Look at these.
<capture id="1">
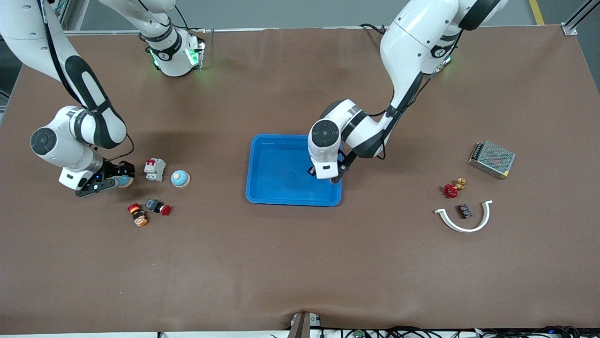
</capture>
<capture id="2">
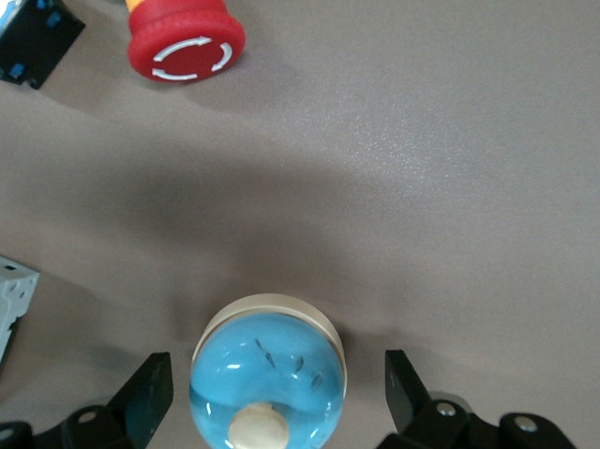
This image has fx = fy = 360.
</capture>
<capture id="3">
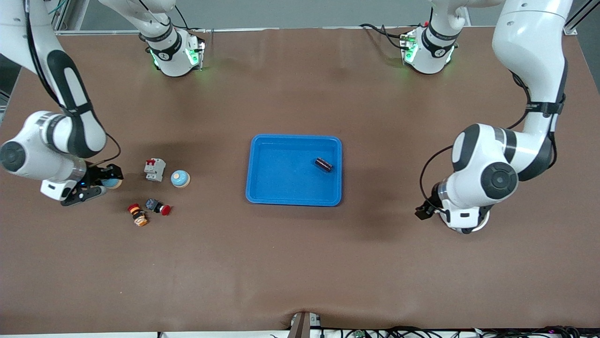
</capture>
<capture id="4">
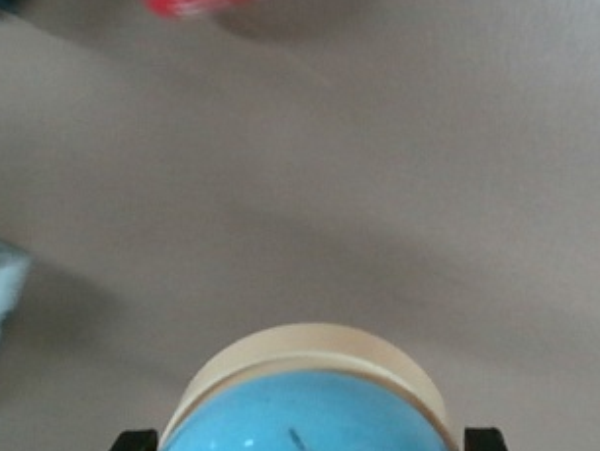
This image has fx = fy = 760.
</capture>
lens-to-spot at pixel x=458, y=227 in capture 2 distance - 15 cm
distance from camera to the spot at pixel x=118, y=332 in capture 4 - 25 cm
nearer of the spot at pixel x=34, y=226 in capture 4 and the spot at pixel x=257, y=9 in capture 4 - the spot at pixel x=257, y=9 in capture 4
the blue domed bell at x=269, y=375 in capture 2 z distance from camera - 12 cm
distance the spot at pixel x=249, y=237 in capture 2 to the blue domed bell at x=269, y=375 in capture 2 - 5 cm
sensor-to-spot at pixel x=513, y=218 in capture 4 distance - 22 cm
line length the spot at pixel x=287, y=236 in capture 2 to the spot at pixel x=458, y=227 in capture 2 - 7 cm
